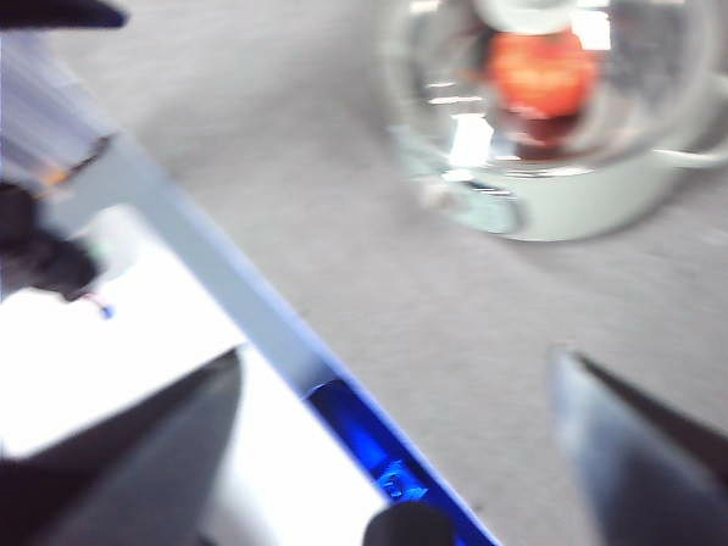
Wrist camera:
To point straight at the orange pumpkin at (539, 70), the robot's hand shifts in its camera picture up.
The pot at (585, 194) lies roughly 278 mm from the fingertips.
The side-to-side move that centers the gripper on the orange pumpkin at (539, 70) is 105 mm to the right.
